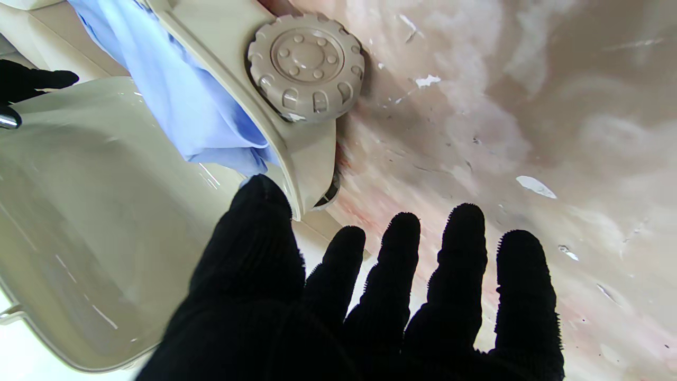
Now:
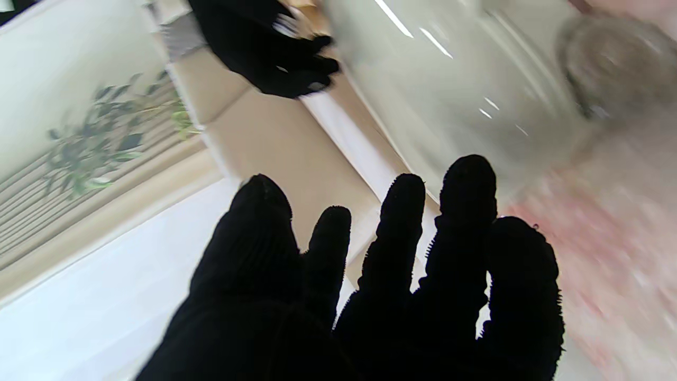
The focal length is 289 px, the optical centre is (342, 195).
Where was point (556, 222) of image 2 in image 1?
[369, 214]
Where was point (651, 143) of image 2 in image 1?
[385, 135]
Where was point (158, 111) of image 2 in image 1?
out of view
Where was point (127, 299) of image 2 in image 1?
out of view
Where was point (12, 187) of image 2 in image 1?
out of view
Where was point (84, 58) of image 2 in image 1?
out of view
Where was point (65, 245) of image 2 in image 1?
out of view
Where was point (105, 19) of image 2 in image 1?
out of view
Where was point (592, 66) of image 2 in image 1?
[276, 69]
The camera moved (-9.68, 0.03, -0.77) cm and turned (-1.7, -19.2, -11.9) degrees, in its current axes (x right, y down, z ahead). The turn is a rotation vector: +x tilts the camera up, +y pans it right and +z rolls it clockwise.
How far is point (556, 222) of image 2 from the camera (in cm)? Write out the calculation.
In image 1: (369, 214)
Lens distortion: small
Without the rotation = (369, 214) rotated by (1.7, 19.2, 11.9) degrees = (469, 223)
Parallax in x = 469 − 556 = -87 px
Pixels from centre = 469 − 342 = 127 px
Depth = (focal length × move right − pixels from centre × move ahead) / parallax = (289 × (-9.68) − 127 × (-0.77)) / (-87) = (-2797.52 − (-97.79)) / (-87) = -2699.73 / (-87) = 31.0 cm
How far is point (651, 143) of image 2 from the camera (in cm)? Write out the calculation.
In image 1: (385, 135)
Lens distortion: too large to triangulate
Depth ≈ 17.8 cm
